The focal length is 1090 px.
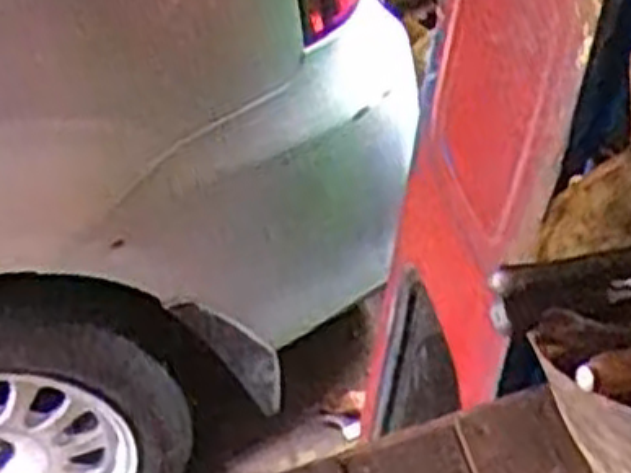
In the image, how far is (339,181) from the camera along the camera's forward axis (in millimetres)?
1554

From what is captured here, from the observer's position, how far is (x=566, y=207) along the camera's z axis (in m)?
0.811

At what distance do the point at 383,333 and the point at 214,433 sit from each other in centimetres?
38.9

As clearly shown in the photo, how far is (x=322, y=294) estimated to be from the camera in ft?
5.297

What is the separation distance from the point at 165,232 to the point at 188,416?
32.8 centimetres

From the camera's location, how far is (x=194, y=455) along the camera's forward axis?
1.699 m

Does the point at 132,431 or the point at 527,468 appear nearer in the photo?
the point at 527,468

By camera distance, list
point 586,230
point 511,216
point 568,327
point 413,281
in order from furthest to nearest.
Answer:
point 413,281
point 511,216
point 586,230
point 568,327

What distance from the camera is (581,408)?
69.7 cm

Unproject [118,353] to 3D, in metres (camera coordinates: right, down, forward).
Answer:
(-0.264, 0.159, 1.530)

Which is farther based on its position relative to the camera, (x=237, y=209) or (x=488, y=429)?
(x=237, y=209)

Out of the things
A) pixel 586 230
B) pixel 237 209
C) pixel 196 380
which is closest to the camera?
pixel 586 230

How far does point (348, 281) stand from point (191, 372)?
10.38 inches

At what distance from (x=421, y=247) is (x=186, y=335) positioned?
43.8 centimetres

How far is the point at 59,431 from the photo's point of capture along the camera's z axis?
1584mm

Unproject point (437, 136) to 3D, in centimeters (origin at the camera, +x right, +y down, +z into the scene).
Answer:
(13.8, -11.3, 123.0)

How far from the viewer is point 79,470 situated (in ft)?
5.391

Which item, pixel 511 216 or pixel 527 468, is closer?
pixel 527 468

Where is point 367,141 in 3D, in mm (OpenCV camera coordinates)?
(73, -131, 1515)

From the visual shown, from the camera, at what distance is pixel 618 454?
69.1 cm

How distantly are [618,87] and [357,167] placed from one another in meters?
0.742

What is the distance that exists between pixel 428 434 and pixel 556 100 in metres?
0.297

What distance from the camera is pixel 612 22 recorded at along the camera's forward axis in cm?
79.7
